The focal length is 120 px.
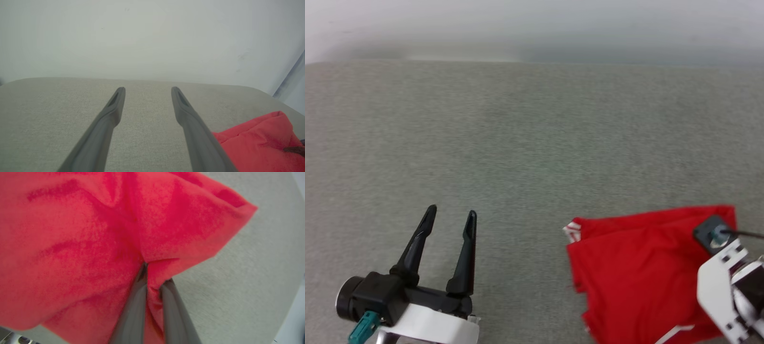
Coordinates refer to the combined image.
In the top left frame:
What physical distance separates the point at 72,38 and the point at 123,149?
0.558 m

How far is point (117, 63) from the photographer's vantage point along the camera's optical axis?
621 millimetres

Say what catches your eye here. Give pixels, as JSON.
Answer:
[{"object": "garment", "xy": [257, 143]}]

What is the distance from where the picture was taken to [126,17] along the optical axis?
53.1 cm

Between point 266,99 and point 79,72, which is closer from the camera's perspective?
point 266,99

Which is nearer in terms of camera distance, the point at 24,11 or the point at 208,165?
the point at 208,165

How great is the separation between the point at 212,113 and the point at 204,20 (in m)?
0.489

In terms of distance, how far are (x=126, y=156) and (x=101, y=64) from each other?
51.6cm

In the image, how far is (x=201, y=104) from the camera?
36.5 cm

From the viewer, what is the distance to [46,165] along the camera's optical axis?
6.51 inches

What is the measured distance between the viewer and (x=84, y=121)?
24.6 centimetres

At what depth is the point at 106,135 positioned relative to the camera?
0.065m

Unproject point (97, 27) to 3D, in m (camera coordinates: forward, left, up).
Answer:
(0.531, 0.248, 0.242)

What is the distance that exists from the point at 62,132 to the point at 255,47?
39.56 inches

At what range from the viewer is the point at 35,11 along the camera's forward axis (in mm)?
462

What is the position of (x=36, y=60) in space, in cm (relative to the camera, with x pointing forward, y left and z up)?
(55.6, 57.4, 9.9)

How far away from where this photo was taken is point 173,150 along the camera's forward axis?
21.8cm

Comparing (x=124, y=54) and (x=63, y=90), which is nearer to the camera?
(x=63, y=90)
